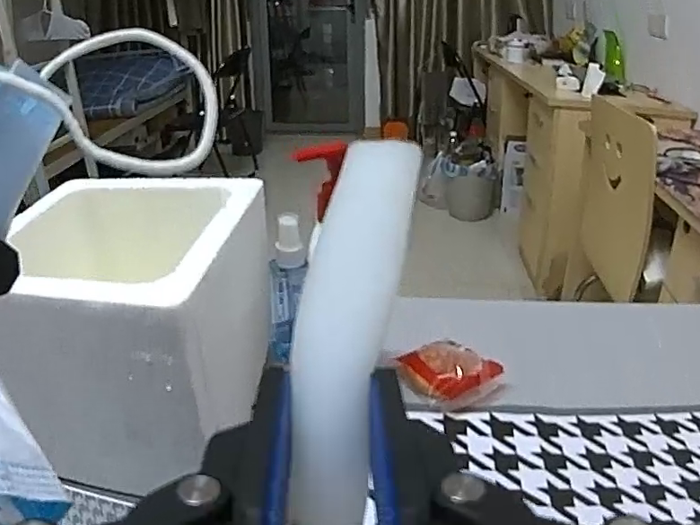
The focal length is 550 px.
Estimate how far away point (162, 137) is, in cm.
342.4
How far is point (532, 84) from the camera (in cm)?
188.3
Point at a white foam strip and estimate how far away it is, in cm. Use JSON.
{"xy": [354, 296], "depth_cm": 12.6}
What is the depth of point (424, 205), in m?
2.777
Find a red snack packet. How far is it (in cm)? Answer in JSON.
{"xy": [449, 370], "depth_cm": 41.3}
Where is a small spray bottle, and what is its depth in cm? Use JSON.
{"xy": [289, 260], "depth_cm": 43.5}
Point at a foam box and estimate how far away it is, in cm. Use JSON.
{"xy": [148, 314], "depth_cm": 25.5}
